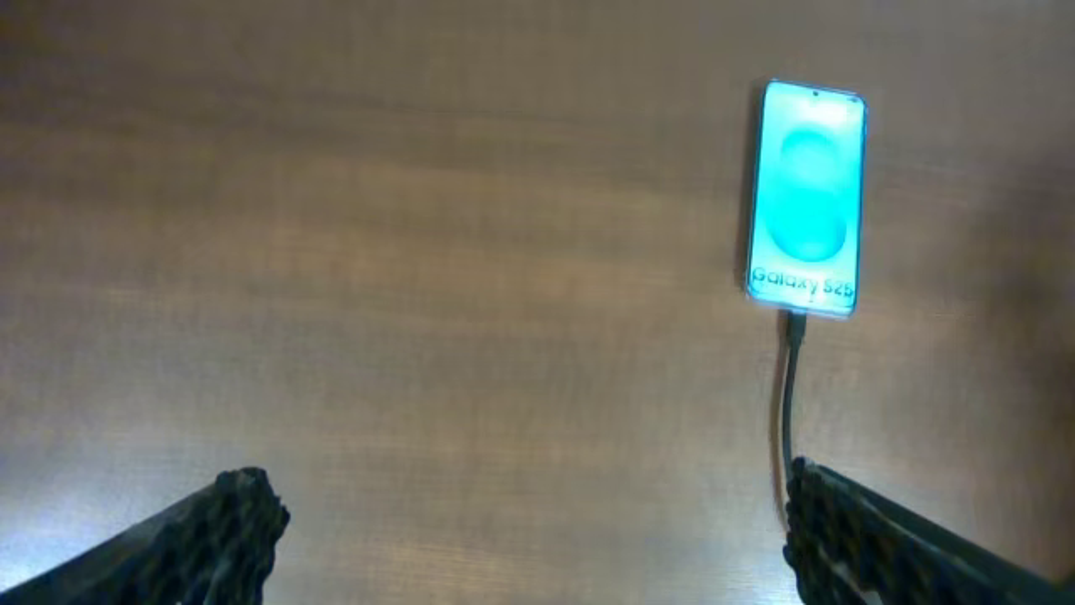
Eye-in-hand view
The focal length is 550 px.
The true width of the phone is 6.9 centimetres.
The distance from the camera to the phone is 35.0 centimetres.
